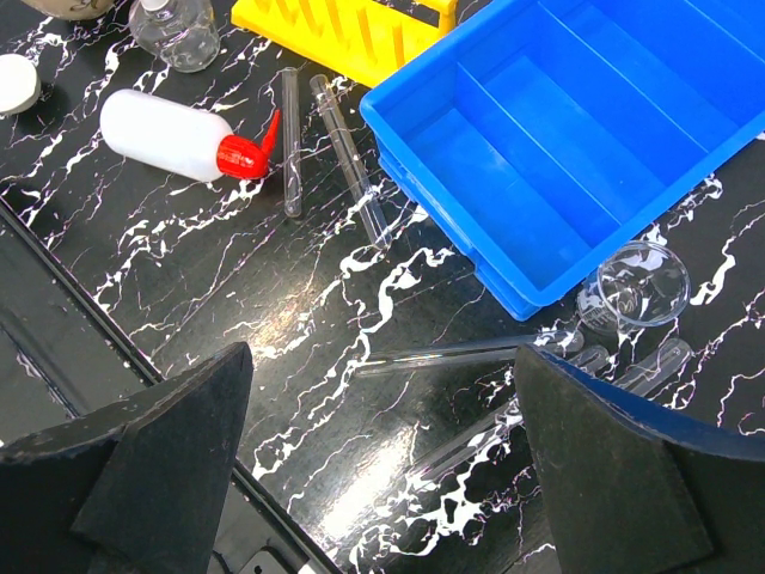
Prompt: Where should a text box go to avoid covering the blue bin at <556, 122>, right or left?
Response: left

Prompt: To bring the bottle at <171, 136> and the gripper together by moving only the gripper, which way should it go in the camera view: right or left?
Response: left

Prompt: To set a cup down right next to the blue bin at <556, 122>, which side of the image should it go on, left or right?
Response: right

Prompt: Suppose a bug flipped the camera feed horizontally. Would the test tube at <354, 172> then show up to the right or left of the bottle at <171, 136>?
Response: left

